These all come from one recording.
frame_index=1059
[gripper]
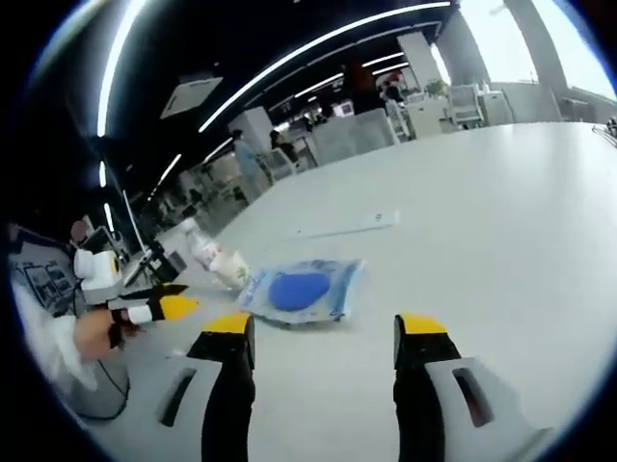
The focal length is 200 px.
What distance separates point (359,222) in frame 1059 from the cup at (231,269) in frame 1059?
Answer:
266mm
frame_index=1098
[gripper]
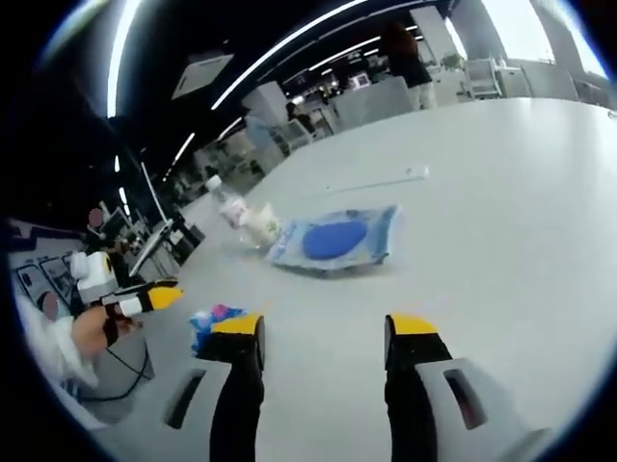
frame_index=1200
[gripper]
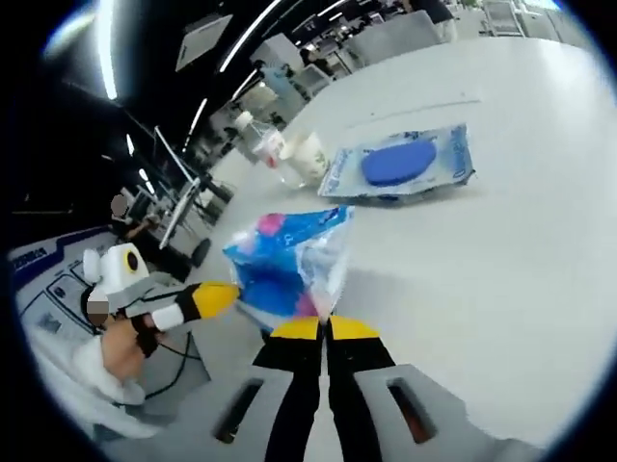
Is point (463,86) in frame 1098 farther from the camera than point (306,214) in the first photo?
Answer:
Yes
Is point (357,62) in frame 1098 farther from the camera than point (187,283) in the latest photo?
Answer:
Yes
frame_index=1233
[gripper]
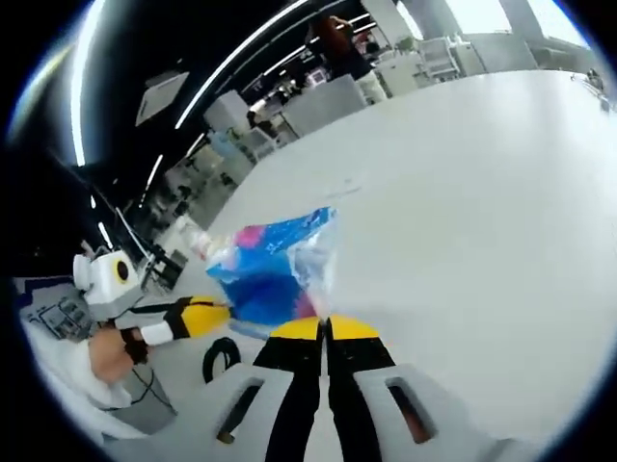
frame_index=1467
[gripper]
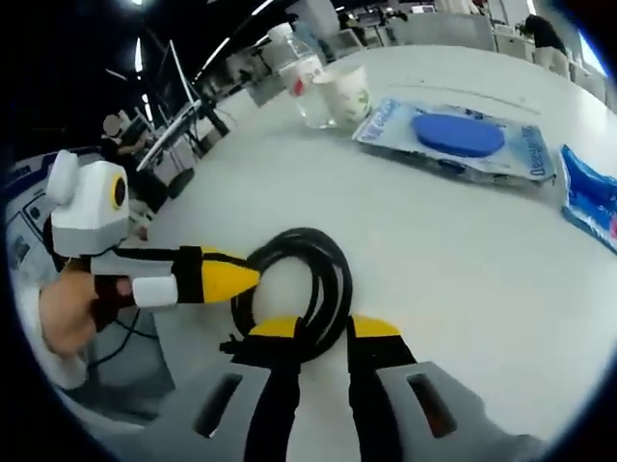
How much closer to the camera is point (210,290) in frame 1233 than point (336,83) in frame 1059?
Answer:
2331mm
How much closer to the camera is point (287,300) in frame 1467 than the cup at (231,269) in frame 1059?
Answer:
192mm
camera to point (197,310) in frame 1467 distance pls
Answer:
181mm
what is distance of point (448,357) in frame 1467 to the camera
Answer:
82mm
